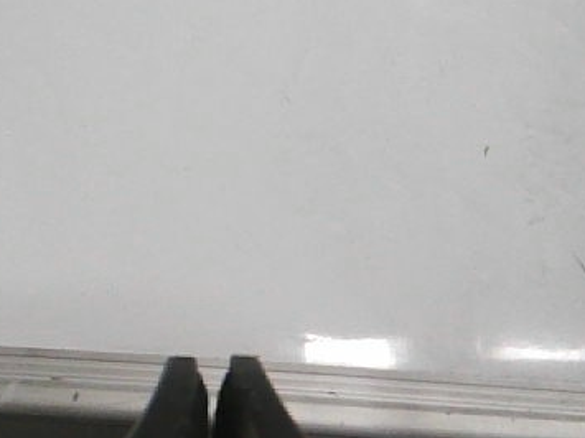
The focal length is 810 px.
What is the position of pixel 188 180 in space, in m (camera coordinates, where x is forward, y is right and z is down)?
(0.256, -0.033, -0.012)

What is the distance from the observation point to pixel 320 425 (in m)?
0.243

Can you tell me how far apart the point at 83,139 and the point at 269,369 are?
0.094 m

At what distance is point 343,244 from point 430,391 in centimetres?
5.0

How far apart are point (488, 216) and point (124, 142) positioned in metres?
0.116

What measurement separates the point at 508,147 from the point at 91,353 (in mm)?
145

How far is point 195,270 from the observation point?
9.95 inches

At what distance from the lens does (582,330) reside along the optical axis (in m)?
0.255

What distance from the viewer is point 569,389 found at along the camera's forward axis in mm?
252

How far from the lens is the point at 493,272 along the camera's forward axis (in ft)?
0.841

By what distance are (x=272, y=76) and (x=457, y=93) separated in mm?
59

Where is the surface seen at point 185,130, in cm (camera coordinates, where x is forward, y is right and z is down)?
(25.9, -3.4, -2.8)

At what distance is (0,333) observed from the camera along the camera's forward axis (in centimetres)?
24.8

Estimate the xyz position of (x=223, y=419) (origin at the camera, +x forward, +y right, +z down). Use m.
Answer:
(0.099, -0.008, 0.024)

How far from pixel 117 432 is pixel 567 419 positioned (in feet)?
0.432

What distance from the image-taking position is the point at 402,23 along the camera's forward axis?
26.6cm

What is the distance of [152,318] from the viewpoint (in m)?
0.250

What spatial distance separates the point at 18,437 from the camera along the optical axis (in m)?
0.246
